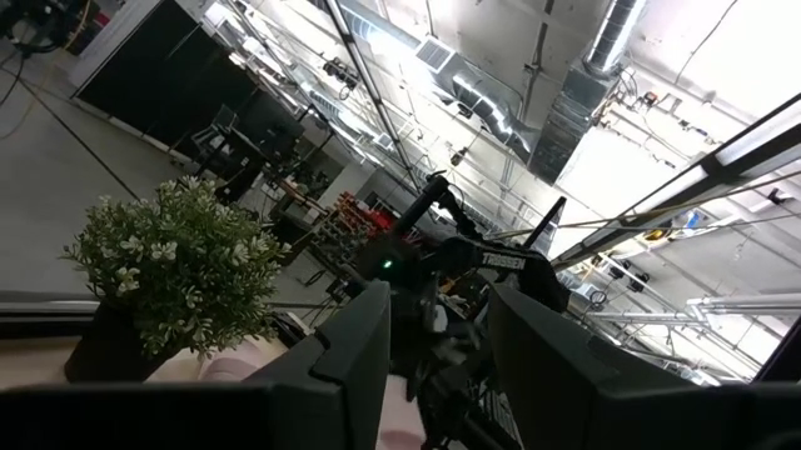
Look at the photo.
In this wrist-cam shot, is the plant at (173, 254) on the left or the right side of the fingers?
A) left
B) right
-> A
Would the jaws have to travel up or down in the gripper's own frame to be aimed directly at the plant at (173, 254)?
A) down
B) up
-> A
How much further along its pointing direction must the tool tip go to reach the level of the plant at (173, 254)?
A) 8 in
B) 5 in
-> A
